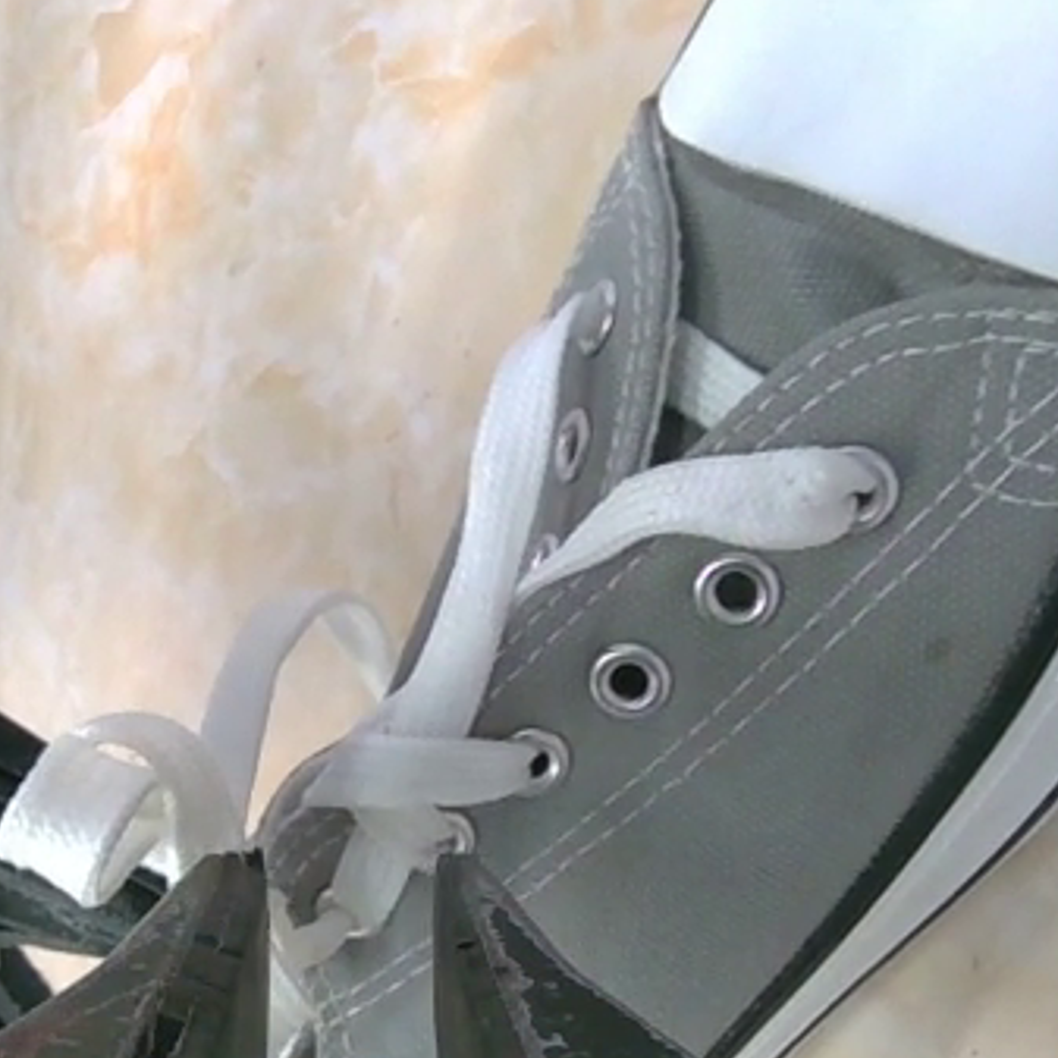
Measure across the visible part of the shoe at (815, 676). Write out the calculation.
Real span ≈ 8.1 cm
Endpoints: (491, 395), (1011, 846)
Span in the image = √((1011 − 491)² + (846 − 395)²) = 688 px
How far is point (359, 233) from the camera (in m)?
0.278
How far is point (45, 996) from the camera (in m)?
0.390
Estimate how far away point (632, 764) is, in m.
0.165
